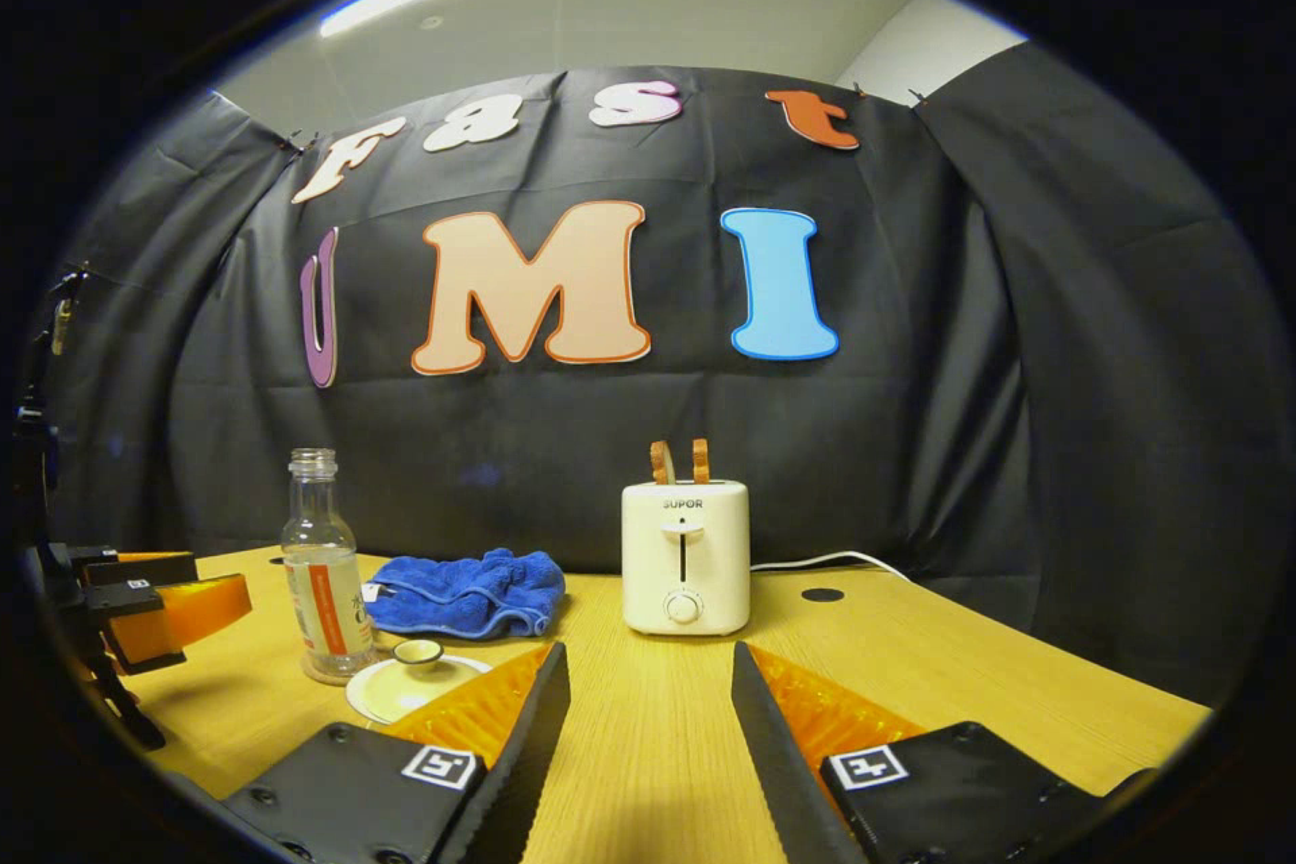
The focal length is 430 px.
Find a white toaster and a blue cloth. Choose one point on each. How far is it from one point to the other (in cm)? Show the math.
White toaster: pixel (687, 517), depth ≈ 41.3 cm
Blue cloth: pixel (471, 598), depth ≈ 40.2 cm
Offset across the image ≈ 24.3 cm
Depth offset = 41.3 − 40.2 = 1.1 cm
Straight-line distance = √(offset across the image² + depth offset²) = √(24.3² + 1.1²) = 24.3 cm
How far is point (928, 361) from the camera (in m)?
0.614
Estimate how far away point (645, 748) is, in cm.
22.6
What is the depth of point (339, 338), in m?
0.623
